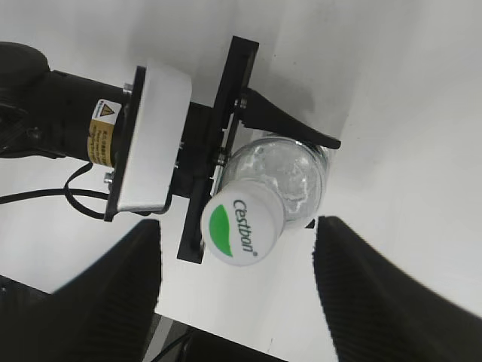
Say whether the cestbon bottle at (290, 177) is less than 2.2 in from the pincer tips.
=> No
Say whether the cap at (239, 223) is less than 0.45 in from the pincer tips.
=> No
